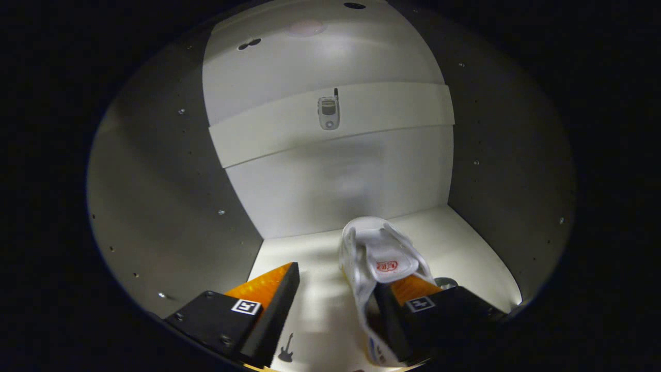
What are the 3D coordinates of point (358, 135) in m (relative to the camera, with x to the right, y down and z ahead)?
(0.029, -0.082, 0.199)

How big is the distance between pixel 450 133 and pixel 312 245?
294mm

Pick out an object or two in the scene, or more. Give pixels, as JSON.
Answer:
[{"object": "small guitar sticker", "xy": [285, 352]}, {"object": "pale band", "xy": [330, 129]}]

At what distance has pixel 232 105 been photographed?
0.165 m

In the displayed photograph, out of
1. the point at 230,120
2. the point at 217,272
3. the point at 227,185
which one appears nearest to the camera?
the point at 217,272

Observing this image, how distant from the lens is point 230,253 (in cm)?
18.1

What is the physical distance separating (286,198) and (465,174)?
0.892 ft

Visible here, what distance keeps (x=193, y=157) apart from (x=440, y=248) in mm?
346

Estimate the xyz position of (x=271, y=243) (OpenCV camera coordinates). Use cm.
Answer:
(-11.3, 10.4, 27.4)

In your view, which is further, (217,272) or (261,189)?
(261,189)

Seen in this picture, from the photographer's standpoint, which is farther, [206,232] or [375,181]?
[375,181]

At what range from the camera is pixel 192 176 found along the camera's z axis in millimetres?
144

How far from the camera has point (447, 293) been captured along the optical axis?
0.062m

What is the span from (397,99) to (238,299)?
0.269 meters

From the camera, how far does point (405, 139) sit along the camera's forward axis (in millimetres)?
202

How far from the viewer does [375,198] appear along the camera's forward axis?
0.248m

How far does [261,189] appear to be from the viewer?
0.231m

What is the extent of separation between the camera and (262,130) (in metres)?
0.188
